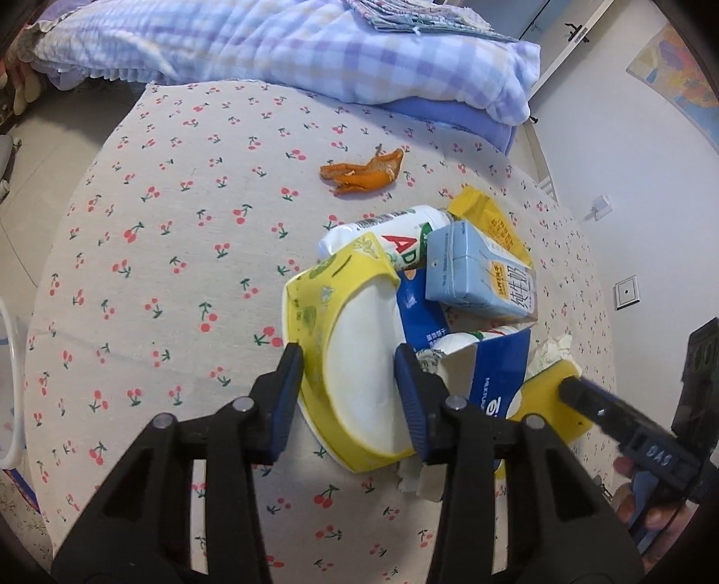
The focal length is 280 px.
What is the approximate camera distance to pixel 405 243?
18.2 cm

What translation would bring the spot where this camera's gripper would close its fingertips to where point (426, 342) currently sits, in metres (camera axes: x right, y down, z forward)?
(0.049, 0.002, 0.035)

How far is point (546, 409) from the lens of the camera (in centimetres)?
13.5

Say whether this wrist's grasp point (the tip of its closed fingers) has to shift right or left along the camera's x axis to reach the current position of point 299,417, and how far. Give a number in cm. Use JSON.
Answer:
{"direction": "left", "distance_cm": 2.9}

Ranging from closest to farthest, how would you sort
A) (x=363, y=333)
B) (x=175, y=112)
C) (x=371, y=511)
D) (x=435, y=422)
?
(x=435, y=422) → (x=363, y=333) → (x=371, y=511) → (x=175, y=112)

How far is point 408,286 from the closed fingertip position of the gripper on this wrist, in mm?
68

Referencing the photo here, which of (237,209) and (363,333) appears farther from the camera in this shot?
(237,209)

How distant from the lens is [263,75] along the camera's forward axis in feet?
0.854

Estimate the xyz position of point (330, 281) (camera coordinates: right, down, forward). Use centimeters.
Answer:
(-0.7, -0.1, 10.8)

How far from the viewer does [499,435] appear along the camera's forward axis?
66 millimetres

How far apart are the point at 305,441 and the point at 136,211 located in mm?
203

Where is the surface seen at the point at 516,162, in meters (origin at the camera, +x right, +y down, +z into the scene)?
(0.876, -0.630, 1.158)

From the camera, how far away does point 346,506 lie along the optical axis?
5.22 inches

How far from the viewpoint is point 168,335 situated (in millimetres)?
141

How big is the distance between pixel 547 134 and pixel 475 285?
186.8 centimetres

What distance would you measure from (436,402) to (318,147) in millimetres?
234

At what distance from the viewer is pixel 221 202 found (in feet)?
0.608

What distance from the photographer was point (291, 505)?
4.90 inches

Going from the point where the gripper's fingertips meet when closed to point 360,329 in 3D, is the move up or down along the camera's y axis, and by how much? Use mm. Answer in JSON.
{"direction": "up", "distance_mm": 18}

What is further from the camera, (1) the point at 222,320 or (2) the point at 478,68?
(2) the point at 478,68

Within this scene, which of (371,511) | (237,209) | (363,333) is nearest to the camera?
(363,333)

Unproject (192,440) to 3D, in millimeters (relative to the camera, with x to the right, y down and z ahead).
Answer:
(-47, 47, 63)

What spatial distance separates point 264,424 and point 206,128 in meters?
0.258

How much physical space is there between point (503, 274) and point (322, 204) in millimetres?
148

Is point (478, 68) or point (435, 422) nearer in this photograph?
point (435, 422)

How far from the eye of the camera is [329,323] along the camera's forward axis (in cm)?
9.6

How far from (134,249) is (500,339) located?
227mm
